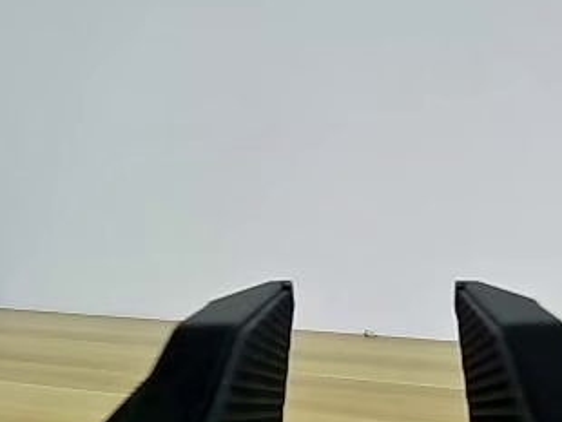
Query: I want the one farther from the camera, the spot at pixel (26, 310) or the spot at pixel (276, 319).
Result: The spot at pixel (26, 310).
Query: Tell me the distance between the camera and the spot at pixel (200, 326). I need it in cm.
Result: 7.6 cm.
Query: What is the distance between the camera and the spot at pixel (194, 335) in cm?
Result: 7.5 cm.
